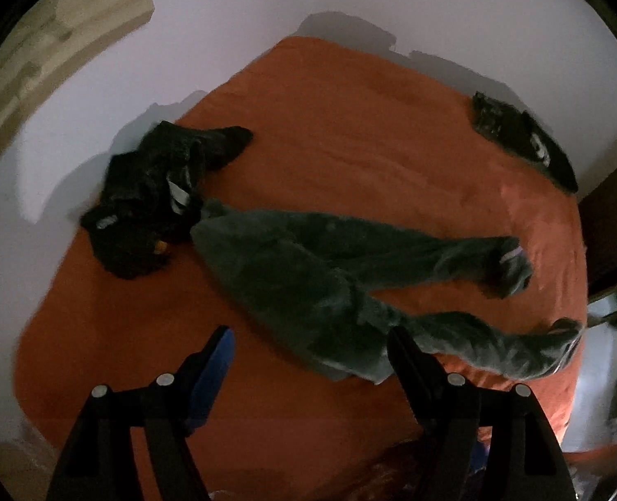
| more remote of the dark crumpled garment seen at (149, 200) and the spot at (196, 64) | the spot at (196, 64) |
| the orange bed seen at (354, 138) observed depth | 60.2 centimetres |
| the spot at (488, 294) depth value | 45.1 centimetres |
| the spot at (138, 143) to the orange bed seen at (354, 138) dist | 60.4 centimetres |
